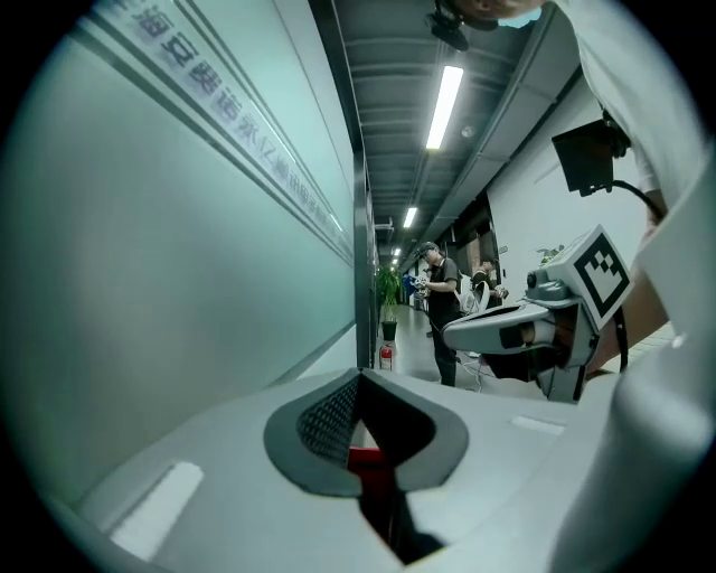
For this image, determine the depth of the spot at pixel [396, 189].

Approximately 3.66 m.

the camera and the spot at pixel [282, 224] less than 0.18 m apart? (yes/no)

No.

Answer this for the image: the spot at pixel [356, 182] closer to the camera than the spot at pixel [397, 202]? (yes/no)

Yes.

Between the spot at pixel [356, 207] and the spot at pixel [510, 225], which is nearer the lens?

The spot at pixel [356, 207].

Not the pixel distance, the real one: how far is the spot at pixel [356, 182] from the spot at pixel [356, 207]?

Approximately 0.29 m.

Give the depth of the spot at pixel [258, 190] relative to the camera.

Approximately 0.29 m.

